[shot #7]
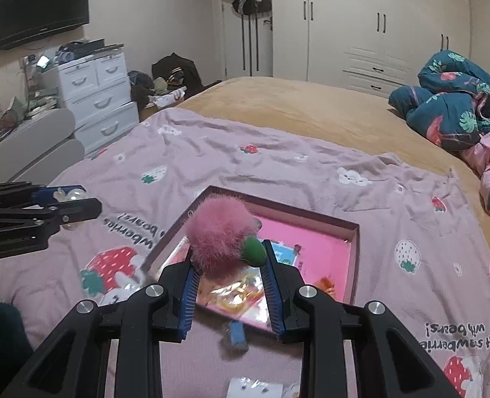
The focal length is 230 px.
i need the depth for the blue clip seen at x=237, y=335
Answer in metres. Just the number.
0.24
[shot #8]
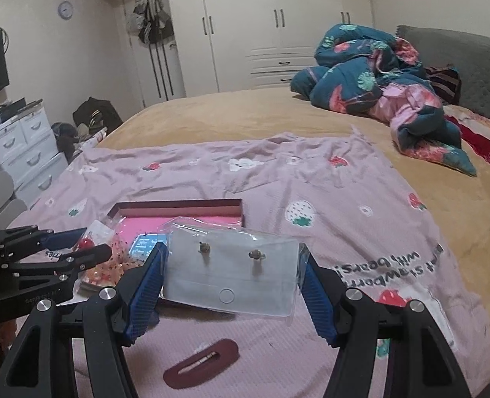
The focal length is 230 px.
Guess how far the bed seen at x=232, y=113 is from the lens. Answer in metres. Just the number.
1.14
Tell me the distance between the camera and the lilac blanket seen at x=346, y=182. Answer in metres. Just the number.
0.52
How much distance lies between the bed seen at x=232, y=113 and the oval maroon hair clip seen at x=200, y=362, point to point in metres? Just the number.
1.10
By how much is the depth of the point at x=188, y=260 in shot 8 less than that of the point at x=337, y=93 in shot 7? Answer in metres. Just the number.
1.18
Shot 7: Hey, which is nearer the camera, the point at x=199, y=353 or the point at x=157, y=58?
point at x=199, y=353
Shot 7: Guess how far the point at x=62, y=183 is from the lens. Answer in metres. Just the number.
0.50
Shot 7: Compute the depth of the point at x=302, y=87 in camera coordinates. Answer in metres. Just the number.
1.38
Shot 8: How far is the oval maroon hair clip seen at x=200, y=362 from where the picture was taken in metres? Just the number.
0.23
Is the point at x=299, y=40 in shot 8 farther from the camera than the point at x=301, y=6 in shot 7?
yes
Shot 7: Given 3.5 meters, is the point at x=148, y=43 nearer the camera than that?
yes
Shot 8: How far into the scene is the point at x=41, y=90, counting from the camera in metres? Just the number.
1.33
